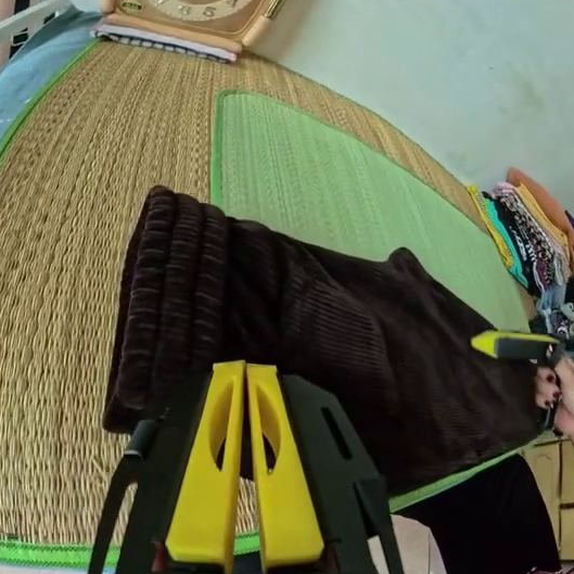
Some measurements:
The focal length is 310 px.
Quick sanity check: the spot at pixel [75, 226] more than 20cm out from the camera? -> yes
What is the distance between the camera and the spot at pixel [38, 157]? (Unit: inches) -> 10.8in
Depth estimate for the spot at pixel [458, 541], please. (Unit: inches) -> 16.5in
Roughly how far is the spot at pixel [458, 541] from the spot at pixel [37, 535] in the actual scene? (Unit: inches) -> 27.6in
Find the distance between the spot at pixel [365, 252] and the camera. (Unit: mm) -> 469mm
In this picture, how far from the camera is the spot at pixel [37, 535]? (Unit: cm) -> 11.0cm
